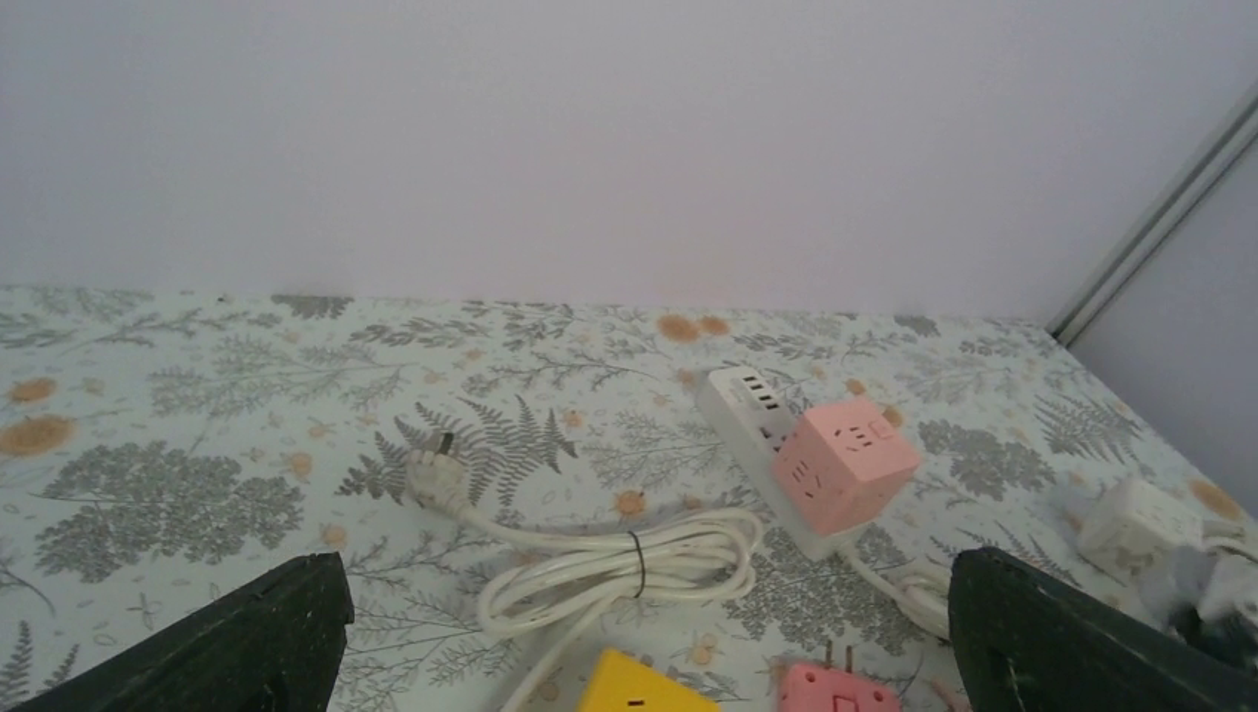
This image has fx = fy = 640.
1. What's the minimum gripper opening that fits around the small pink plug at (844,463)?
a: 1.9 centimeters
b: 0.9 centimeters
c: 3.9 centimeters
d: 7.9 centimeters
d
2. Guess how far the white power strip at (748,416) is from the lens.
a: 48.2 centimeters
b: 27.6 centimeters
c: 84.2 centimeters
d: 146.9 centimeters
a
3. Looking at this photo, what's the depth of the small pink plug at (844,463)?
a: 62.7 centimeters
b: 103.0 centimeters
c: 23.2 centimeters
d: 38.1 centimeters
d
